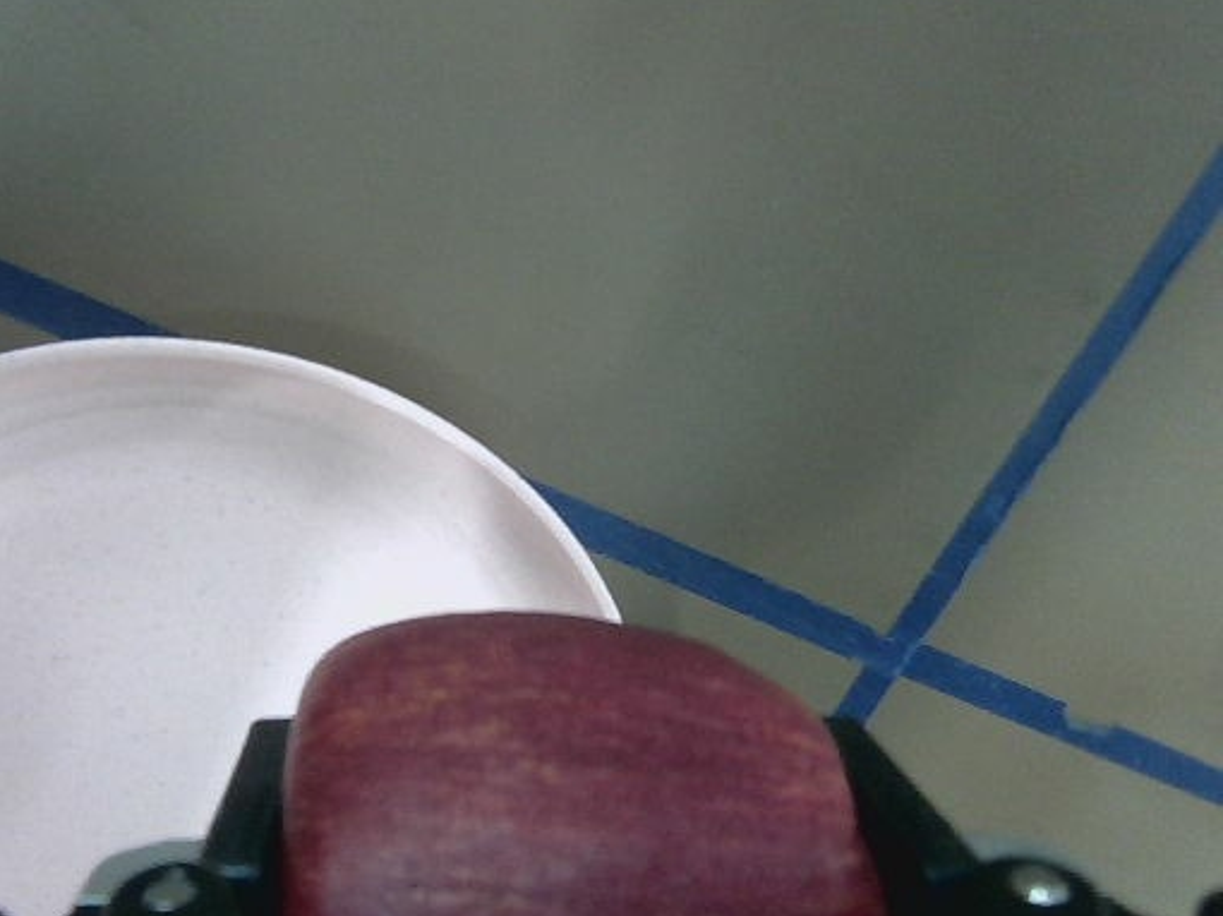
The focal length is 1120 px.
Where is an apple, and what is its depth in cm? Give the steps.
Location: (576, 852)
Opposite edges: (284, 846), (862, 846)
Apparent size = 862 - 284 = 578 px
Actual size ≈ 6.3 cm
Distance = focal length * actual size / apparent size = 1120 * 6.3 / 578 = 12.2 cm
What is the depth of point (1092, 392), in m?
0.297
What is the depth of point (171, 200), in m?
0.253
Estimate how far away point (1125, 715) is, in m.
0.330
